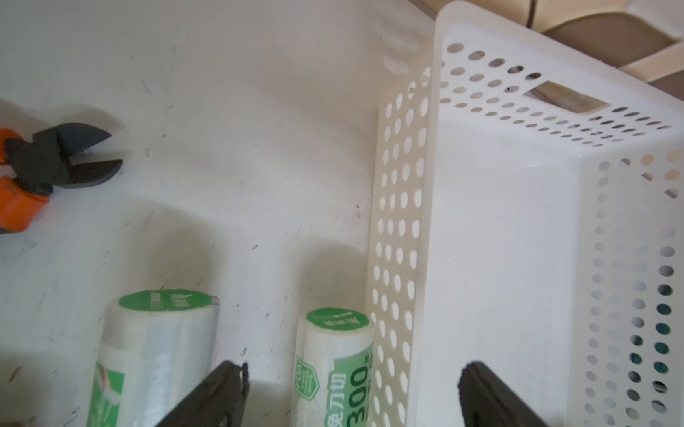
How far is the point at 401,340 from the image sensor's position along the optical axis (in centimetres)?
14.0

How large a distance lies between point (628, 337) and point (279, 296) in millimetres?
306

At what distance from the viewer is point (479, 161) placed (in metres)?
0.237

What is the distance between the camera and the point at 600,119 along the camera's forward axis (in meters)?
0.207

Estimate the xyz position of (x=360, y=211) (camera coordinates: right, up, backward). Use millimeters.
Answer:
(14, 1, -202)

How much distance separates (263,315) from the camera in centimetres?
18.0

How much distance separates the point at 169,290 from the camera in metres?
0.158

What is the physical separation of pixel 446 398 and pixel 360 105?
235mm

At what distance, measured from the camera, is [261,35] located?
0.183 meters

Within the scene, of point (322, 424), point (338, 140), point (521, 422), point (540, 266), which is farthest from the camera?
point (540, 266)

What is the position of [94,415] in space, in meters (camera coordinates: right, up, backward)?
(-0.105, -0.081, -0.118)

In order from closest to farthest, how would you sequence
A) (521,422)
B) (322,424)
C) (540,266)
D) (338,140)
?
1. (521,422)
2. (322,424)
3. (338,140)
4. (540,266)

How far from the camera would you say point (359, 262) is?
0.201 m

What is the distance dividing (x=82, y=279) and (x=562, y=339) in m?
0.396

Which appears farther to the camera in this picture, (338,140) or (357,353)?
(338,140)

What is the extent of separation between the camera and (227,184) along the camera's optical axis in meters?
0.175

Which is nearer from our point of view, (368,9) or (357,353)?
(357,353)

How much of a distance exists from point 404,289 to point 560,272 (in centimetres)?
23.1

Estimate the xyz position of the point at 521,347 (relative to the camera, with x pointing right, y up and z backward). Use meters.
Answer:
(0.172, -0.121, -0.250)

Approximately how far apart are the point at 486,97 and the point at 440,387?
217mm

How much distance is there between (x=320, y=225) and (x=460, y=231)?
0.123 m

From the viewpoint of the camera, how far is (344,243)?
198 millimetres

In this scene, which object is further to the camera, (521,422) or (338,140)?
(338,140)
